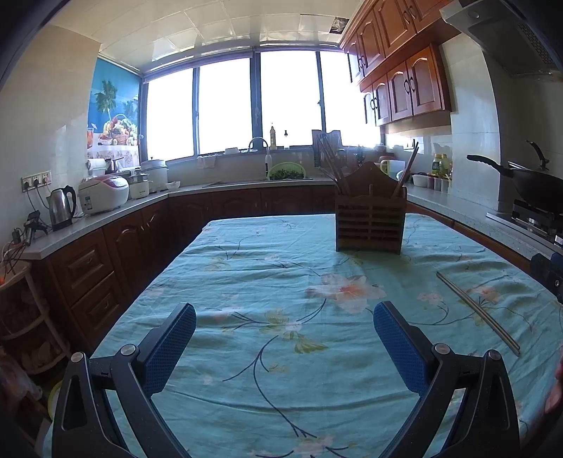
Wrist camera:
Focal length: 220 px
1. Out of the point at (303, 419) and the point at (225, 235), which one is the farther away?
The point at (225, 235)
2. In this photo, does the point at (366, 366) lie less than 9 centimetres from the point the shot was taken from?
No
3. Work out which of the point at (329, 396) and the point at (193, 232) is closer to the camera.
The point at (329, 396)
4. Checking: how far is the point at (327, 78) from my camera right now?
198 centimetres
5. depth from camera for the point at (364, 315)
28 centimetres
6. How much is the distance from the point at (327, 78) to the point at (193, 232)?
220 centimetres
